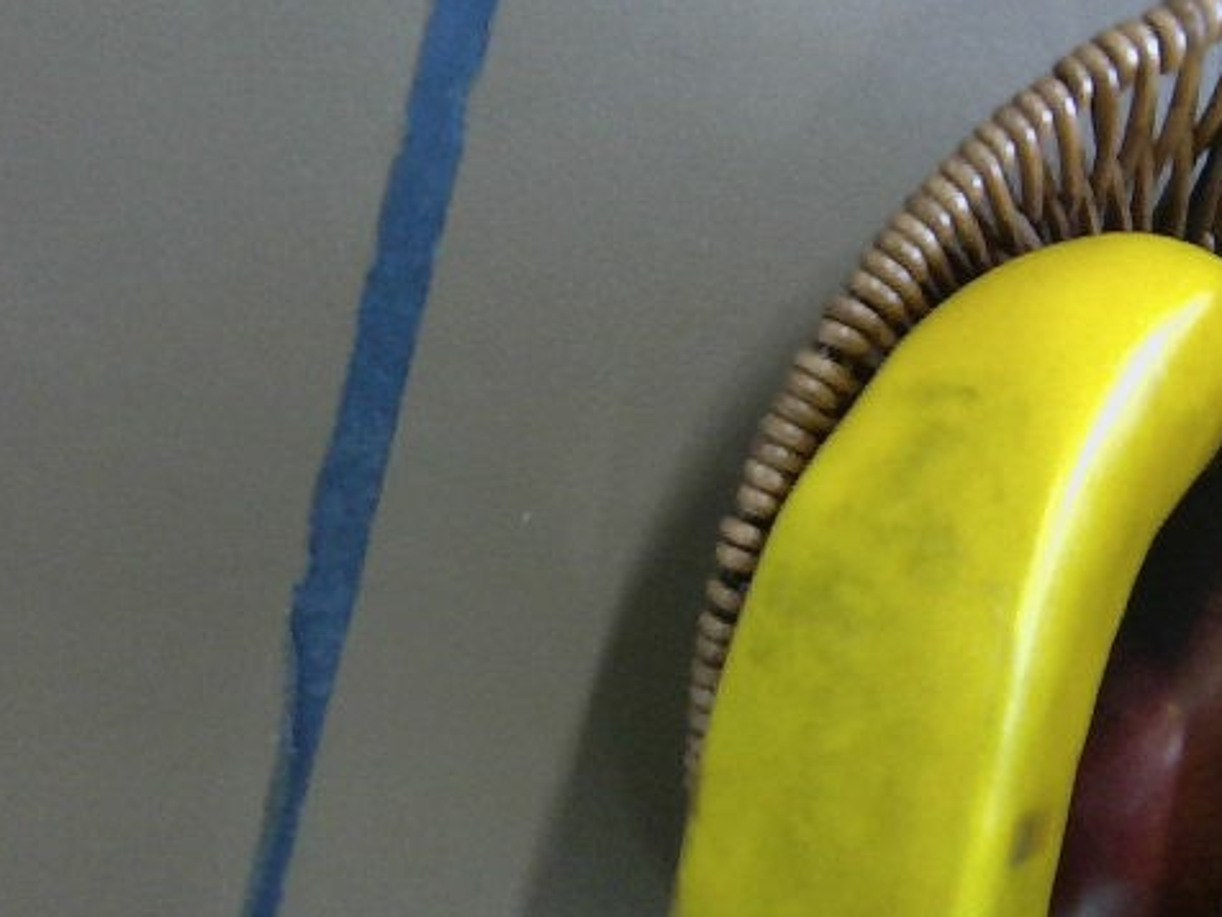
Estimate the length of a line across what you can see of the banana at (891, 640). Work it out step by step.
Physical size ≈ 4.0 cm
Endpoints: (749, 591), (1089, 709)
Apparent size = √((1089 − 749)² + (709 − 591)²) = 360 px
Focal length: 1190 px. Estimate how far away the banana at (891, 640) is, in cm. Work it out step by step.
Depth = focal length × physical size / apparent size = 1190 × 4.0 / 360 = 13.2 cm
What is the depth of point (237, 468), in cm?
18.8
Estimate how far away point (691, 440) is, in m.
0.200
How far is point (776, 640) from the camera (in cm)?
13.3
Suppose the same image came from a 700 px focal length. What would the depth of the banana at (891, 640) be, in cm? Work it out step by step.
Depth = focal length × physical size / apparent size = 700 × 4.0 / 360 = 7.8 cm
